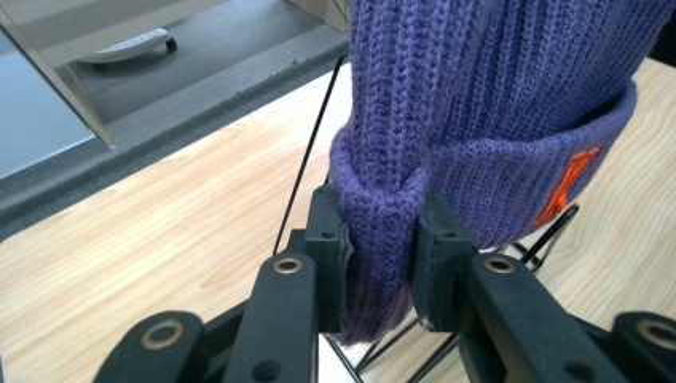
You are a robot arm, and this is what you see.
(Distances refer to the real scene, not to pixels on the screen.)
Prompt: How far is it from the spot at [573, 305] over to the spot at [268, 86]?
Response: 137.6 centimeters

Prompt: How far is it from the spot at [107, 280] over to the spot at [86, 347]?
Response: 6.0 centimeters

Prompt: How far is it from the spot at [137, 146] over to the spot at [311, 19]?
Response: 105.0 centimeters

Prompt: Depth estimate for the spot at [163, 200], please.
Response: 38.1 centimeters

